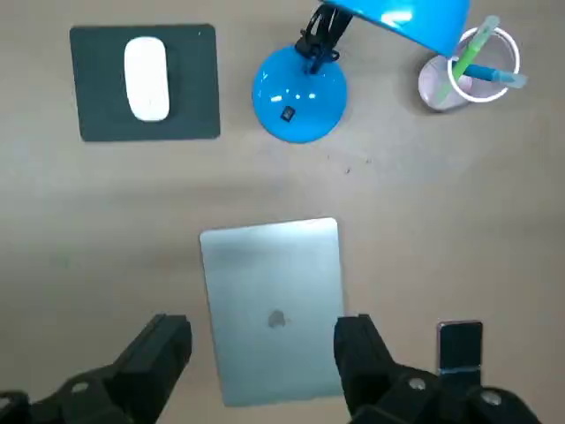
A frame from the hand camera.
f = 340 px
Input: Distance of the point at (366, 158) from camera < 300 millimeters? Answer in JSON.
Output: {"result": false}
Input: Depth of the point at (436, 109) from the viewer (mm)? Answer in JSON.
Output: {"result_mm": 505}
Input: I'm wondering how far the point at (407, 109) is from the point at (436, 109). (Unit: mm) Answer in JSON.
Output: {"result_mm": 42}
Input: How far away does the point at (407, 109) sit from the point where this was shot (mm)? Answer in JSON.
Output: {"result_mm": 510}
